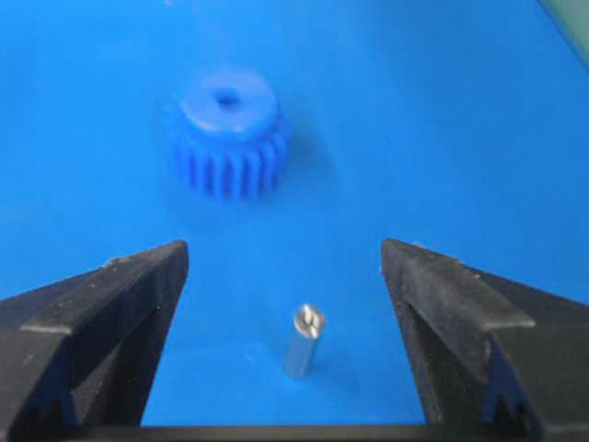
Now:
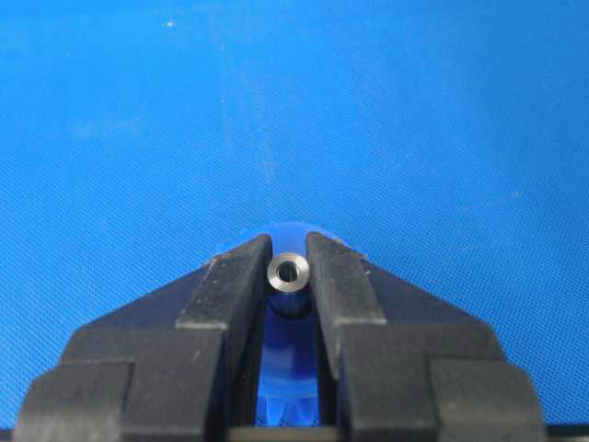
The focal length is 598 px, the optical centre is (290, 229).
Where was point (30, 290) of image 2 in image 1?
[71, 128]
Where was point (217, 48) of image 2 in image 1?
[193, 14]
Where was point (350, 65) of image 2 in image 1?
[279, 27]
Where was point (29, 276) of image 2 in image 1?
[71, 122]
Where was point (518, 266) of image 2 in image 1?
[375, 131]
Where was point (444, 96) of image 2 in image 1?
[338, 45]
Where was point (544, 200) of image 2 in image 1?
[395, 100]
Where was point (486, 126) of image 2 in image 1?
[364, 62]
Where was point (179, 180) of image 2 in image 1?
[166, 79]
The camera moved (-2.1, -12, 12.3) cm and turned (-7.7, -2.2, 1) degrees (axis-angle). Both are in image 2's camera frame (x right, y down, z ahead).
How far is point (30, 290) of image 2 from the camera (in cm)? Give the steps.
In image 1: (71, 128)
Lens distortion: small
Corrected for the turn = (71, 128) rotated by (7.7, 2.2, -1) degrees = (88, 49)
Shift in y = 49 − 290 = -241 px
Pixels from centre = 49 − 229 = -180 px
Depth = (focal length × move down − pixels from centre × move ahead) ÷ shift = (598 × (-12) − (-180) × 12.3) ÷ (-241) = (-7176 − (-2214)) ÷ (-241) = -4962 ÷ (-241) = 20.6 cm
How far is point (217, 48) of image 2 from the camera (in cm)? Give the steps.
In image 1: (193, 14)
Lens distortion: small
Corrected for the turn = (193, 14) rotated by (7.7, 2.2, -1) degrees = (207, -79)
Shift in y = -79 − 48 = -127 px
Pixels from centre = -79 − 229 = -308 px
Depth = (focal length × move down − pixels from centre × move ahead) ÷ shift = (598 × (-12) − (-308) × 12.3) ÷ (-127) = (-7176 − (-3788.4)) ÷ (-127) = -3387.6 ÷ (-127) = 26.7 cm
